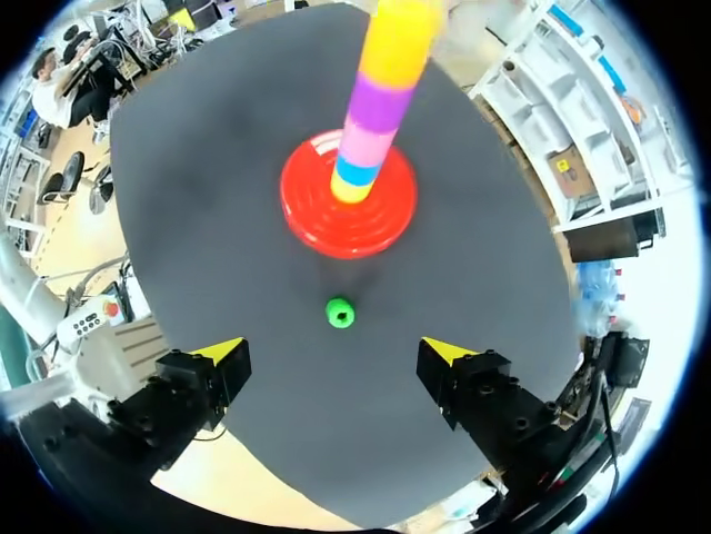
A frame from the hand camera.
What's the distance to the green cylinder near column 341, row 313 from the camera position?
23.7 cm.
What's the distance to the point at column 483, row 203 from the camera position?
31.3 cm.
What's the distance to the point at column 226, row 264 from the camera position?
27.5 cm.
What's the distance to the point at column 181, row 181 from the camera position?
27.6 cm.
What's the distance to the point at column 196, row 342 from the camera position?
26.3 cm.
